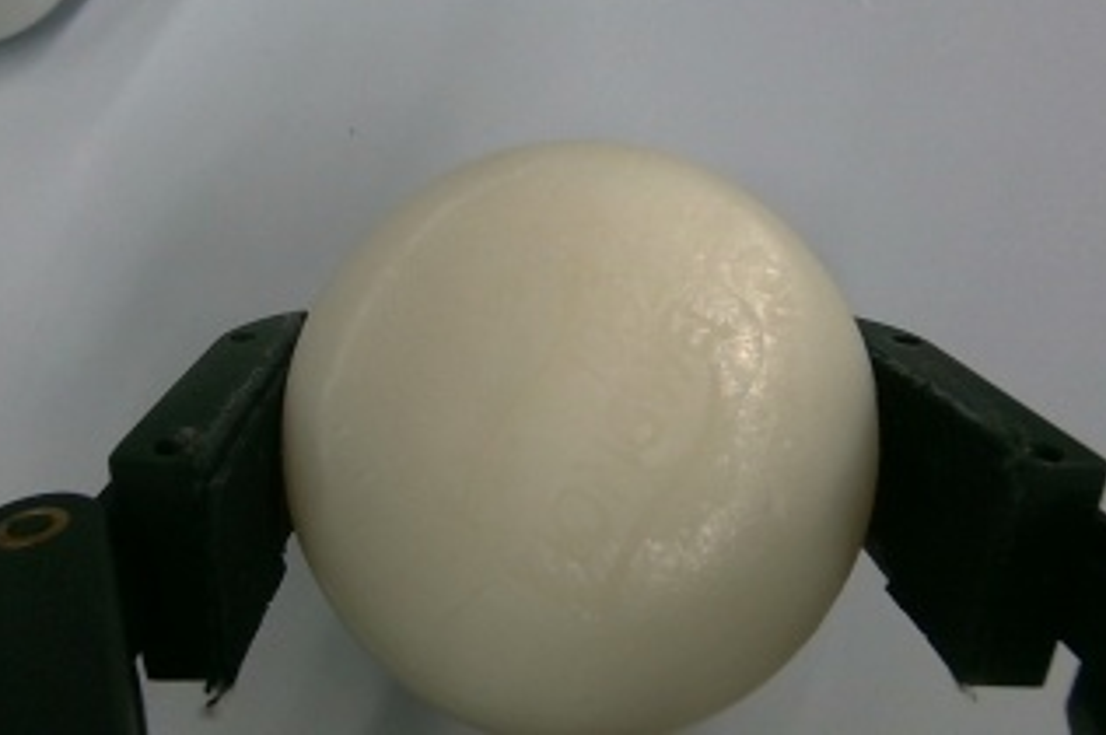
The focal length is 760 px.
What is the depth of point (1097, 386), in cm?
13.9
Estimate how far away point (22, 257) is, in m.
0.142
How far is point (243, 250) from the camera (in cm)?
14.3
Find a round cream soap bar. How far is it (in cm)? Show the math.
Location: (582, 421)
Endpoints: (288, 439), (873, 439)
Size in the image = 873 - 288 = 585 px
True size: about 6.0 cm
Distance = focal length * true size / size in the image = 760 * 6.0 / 585 = 7.8 cm
